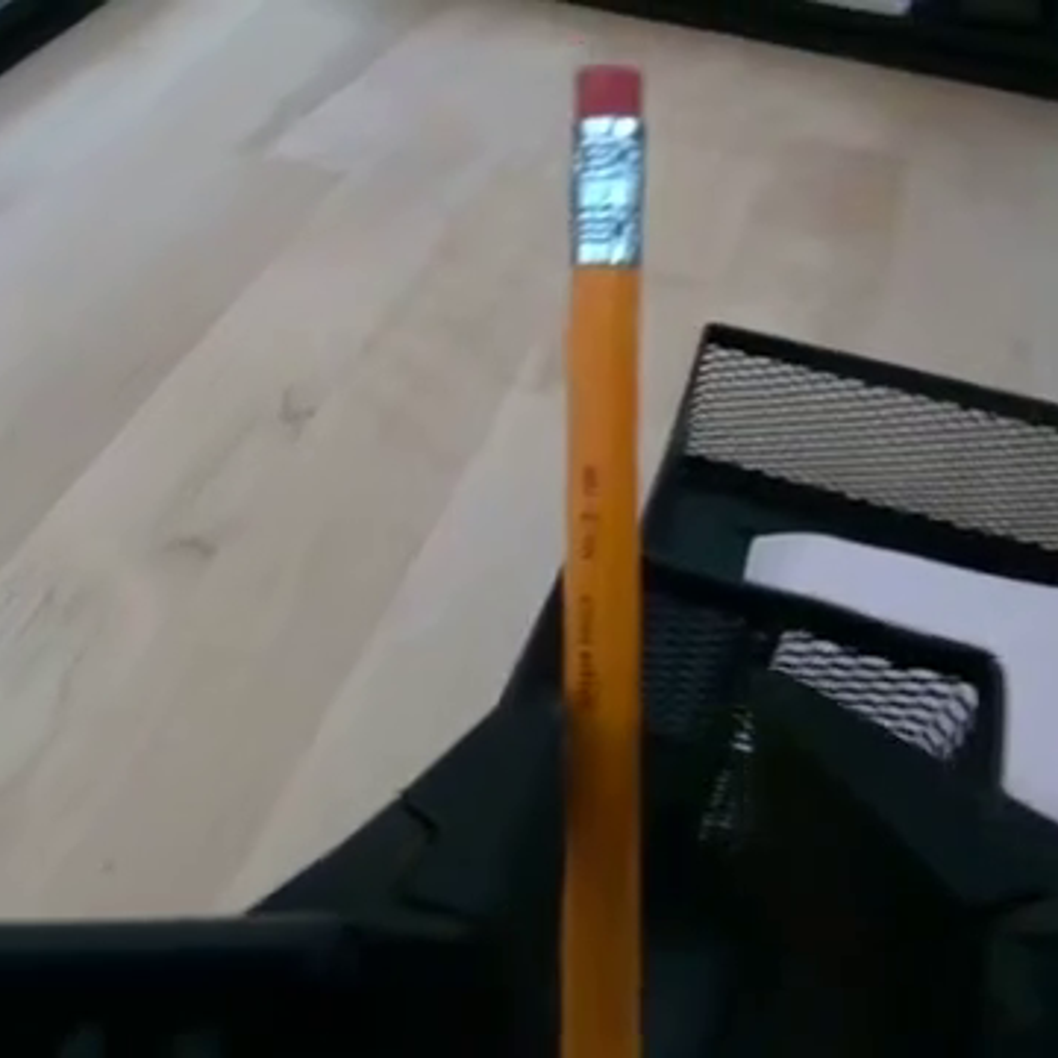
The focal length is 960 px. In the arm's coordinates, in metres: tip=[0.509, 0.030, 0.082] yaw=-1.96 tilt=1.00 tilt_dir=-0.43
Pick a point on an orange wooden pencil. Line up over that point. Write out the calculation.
Orange wooden pencil: pixel (606, 501)
Where the gripper would land: (650, 705)
Offset right in the picture ~ -0.006 m
Offset up in the picture ~ 0.010 m
Picture right, in the arm's axes = (cos(yaw), sin(yaw)) = (cos(-1.96), sin(-1.96)) = (-0.379, -0.925)
Picture up, in the arm's axes = (-sin(yaw), cos(yaw)) = (0.925, -0.379)
Move = offset right * picture right + offset up * picture up = -0.006 * (-0.379, -0.925) + 0.010 * (0.925, -0.379) = (0.012, 0.002) m
New position = tip + move = (0.509, 0.030) + (0.012, 0.002) = (0.521, 0.032) m
Distance to move = sqrt(0.012**2 + 0.002**2) = 0.012 m
Lined up already (within 0.02 m)? 0.012 < 0.02, so yes
